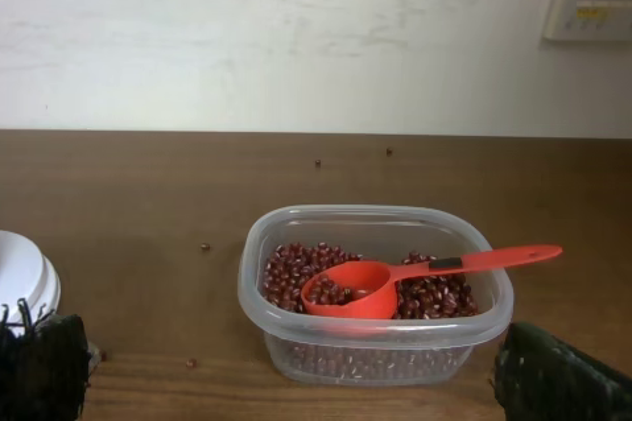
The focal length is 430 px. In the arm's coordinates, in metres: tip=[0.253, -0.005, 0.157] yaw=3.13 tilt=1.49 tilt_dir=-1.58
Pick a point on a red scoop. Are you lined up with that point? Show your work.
Red scoop: pixel (388, 284)
Where the gripper would land, going straight down: below the image
Offset right in the image ~ 0.055 m
Offset up in the image ~ 0.129 m
Image right, in the arm's axes = (cos(yaw), sin(yaw)) = (cos(3.13), sin(3.13)) = (-1.000, 0.012)
Image up, in the arm's axes = (-sin(yaw), cos(yaw)) = (-0.012, -1.000)
Move = offset right * image right + offset up * image up = 0.055 * (-1.000, 0.012) + 0.129 * (-0.012, -1.000) = (-0.057, -0.128) m
New position = tip + move = (0.253, -0.005) + (-0.057, -0.128) = (0.196, -0.133) m
Length of the move = sqrt((-0.057)**2 + (-0.128)**2) = 0.140 m
Lined up (within 0.02 m)? 0.140 >= 0.02, so no
